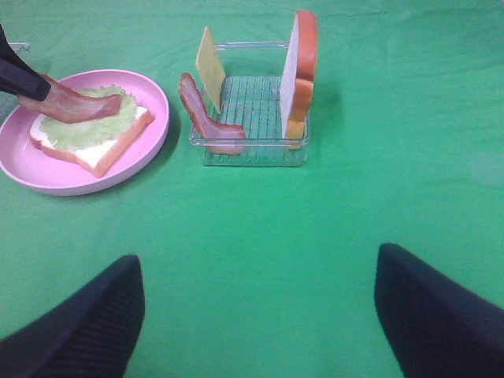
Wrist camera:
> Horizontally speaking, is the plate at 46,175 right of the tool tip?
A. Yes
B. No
B. No
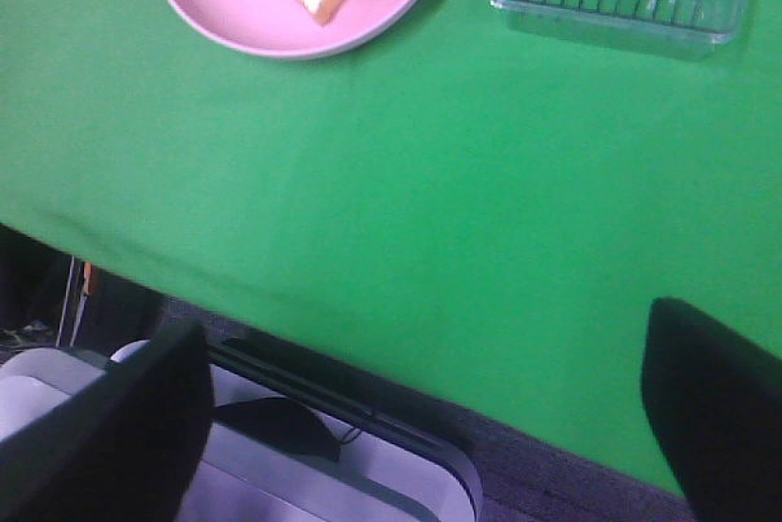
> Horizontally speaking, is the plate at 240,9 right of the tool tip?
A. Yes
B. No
B. No
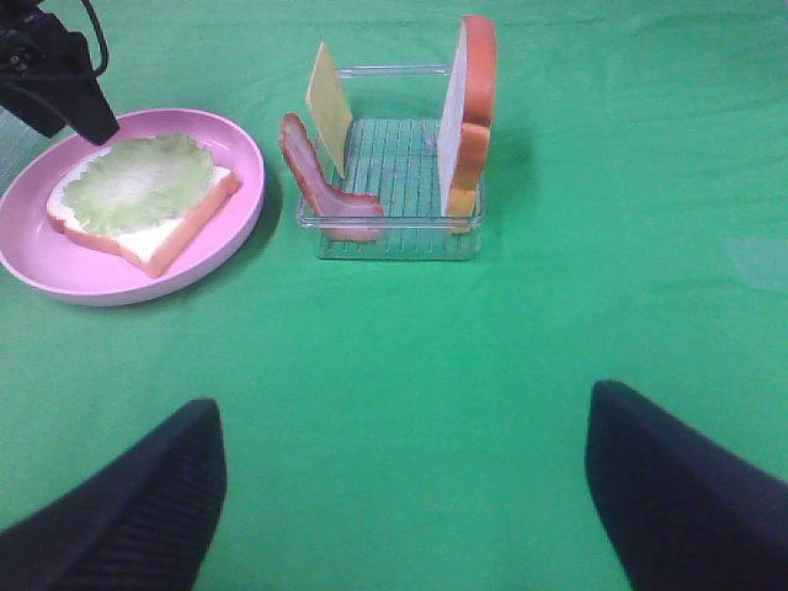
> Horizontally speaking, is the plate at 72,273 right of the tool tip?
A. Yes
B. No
B. No
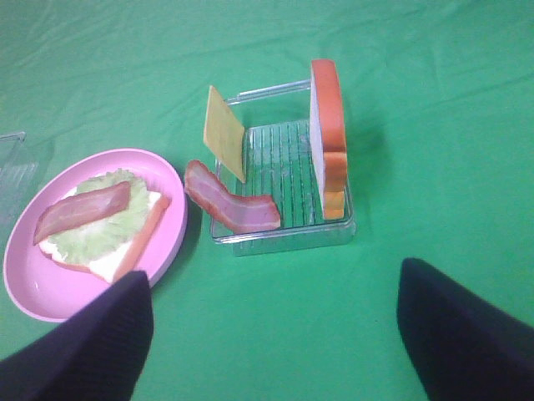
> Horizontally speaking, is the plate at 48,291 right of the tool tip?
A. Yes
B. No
B. No
